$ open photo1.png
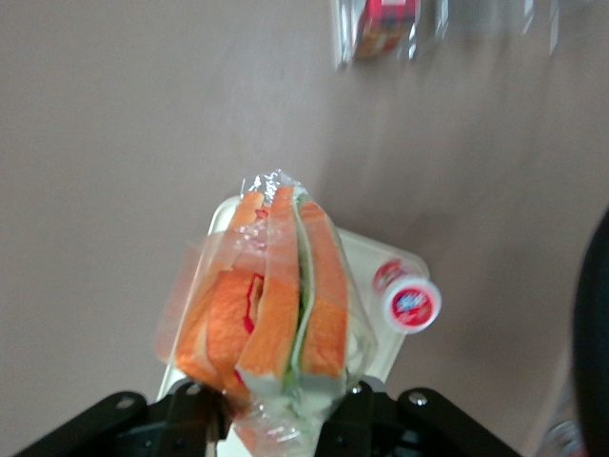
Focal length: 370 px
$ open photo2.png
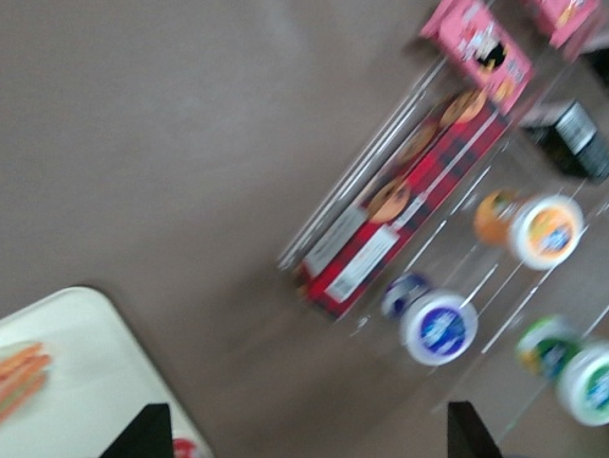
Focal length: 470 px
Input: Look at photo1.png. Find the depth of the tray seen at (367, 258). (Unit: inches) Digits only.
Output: 17.4
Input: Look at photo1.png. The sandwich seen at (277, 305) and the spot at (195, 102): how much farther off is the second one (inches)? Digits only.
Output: 11.5
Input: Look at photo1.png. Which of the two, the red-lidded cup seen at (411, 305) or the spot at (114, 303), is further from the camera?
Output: spot at (114, 303)
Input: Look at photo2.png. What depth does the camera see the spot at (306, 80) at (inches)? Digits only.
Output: 19.1
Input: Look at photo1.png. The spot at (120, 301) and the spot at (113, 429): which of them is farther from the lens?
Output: spot at (120, 301)
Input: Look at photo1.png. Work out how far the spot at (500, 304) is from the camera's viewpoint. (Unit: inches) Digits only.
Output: 17.9
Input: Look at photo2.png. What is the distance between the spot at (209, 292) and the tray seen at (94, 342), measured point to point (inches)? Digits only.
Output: 5.0
